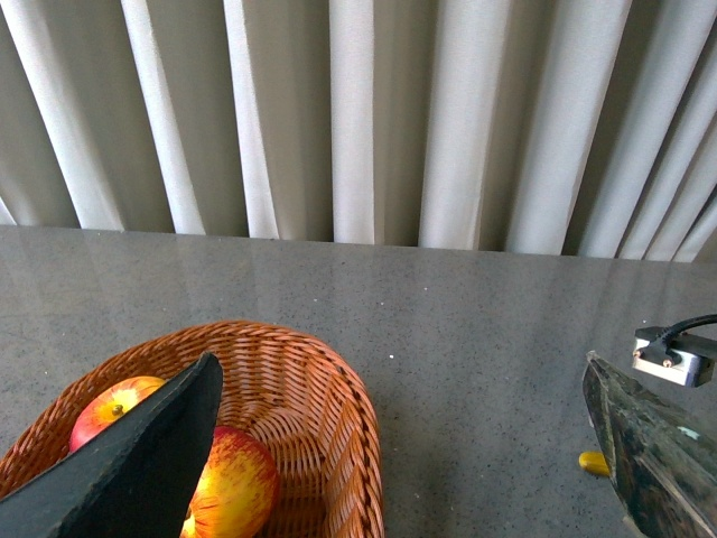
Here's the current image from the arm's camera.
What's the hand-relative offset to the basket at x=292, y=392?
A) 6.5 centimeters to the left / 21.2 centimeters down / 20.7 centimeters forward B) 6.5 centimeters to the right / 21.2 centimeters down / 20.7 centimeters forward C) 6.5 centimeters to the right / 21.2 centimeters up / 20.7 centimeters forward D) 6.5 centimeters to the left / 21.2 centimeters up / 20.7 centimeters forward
A

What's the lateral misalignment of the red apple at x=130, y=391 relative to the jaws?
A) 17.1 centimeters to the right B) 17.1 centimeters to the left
B

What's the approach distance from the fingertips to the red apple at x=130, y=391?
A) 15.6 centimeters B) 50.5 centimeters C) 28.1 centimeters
A

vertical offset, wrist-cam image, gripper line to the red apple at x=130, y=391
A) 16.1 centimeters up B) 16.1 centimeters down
B

